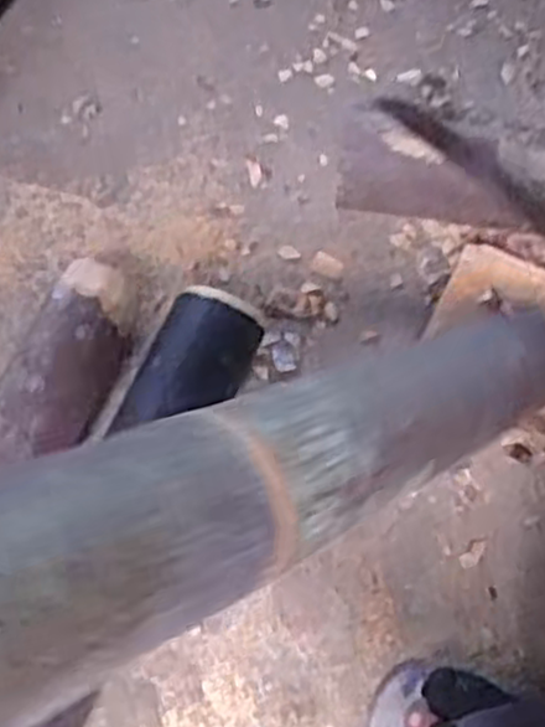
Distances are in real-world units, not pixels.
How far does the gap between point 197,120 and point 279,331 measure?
0.212 meters

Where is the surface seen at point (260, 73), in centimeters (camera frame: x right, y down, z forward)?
(-1.0, -25.1, 82.7)

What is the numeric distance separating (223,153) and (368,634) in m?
0.400

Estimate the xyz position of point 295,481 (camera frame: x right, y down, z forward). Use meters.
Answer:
(0.008, 0.041, 0.329)

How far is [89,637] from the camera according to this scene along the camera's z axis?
251 millimetres

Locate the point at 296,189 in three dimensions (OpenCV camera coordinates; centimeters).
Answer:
(2.0, -14.1, 77.5)

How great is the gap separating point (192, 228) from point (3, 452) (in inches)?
9.60

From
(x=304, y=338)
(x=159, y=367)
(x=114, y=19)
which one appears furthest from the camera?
(x=114, y=19)

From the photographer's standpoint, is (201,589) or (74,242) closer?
(201,589)

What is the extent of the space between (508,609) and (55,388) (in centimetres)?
33.9

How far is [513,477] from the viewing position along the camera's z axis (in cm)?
68.2

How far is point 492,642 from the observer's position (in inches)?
25.07

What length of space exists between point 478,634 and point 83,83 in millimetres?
546

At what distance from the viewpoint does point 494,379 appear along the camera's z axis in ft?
1.595

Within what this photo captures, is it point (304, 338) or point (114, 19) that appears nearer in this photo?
point (304, 338)

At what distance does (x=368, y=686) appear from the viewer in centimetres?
62.7

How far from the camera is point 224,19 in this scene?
85.0 centimetres

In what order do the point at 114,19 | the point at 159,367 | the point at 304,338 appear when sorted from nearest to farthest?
1. the point at 159,367
2. the point at 304,338
3. the point at 114,19

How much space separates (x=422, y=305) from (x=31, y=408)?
0.298 m

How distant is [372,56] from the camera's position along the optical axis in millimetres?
825

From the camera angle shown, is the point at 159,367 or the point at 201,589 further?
the point at 159,367

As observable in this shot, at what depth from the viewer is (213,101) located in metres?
0.815

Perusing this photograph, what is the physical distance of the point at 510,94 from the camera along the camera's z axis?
0.802 m
